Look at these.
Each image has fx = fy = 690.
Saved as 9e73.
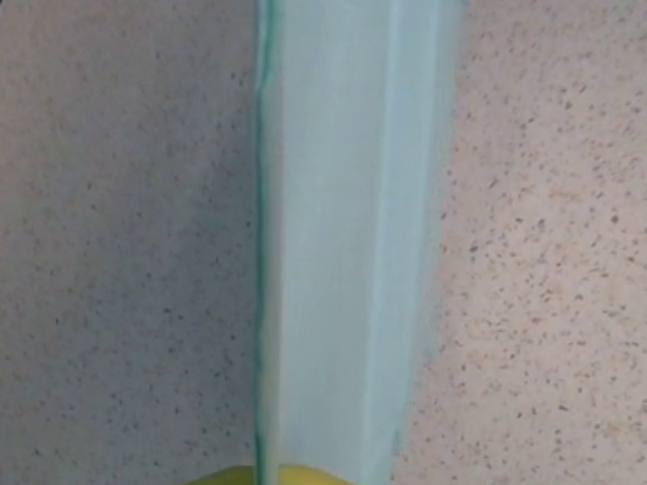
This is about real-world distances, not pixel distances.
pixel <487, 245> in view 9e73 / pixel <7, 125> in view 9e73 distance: 38.9 centimeters
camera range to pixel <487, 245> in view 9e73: 39.8 centimeters
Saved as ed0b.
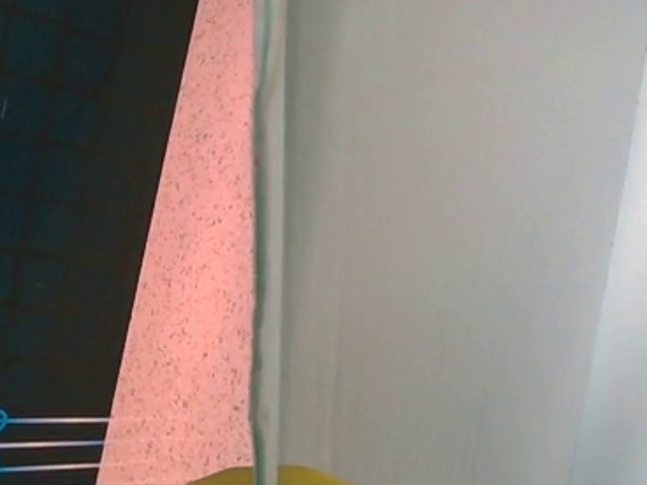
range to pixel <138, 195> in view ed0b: 48.5 centimeters
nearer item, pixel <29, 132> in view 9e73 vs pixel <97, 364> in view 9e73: Pixel <97, 364> in view 9e73
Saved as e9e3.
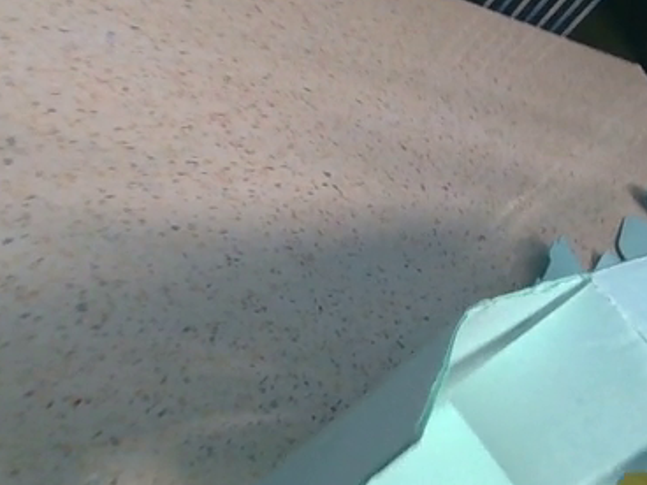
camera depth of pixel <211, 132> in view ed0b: 44.8 centimeters
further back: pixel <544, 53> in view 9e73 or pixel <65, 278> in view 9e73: Pixel <65, 278> in view 9e73
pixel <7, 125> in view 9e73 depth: 53.8 centimeters
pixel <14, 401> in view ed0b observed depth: 45.6 centimeters
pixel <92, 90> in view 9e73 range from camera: 51.8 centimeters
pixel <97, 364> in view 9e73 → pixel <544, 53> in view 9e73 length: 34.7 centimeters
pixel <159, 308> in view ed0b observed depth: 47.0 centimeters
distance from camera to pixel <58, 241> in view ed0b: 45.4 centimeters
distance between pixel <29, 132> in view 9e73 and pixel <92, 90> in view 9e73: 6.5 centimeters
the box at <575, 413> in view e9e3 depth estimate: 16.1 centimeters
